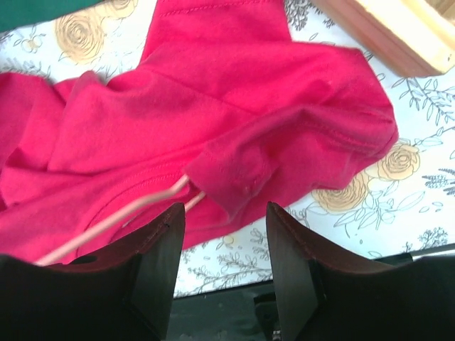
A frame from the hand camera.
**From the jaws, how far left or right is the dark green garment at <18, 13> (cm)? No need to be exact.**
left: 15

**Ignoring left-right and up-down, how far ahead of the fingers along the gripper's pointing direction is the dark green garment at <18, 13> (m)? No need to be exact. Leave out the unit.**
0.13

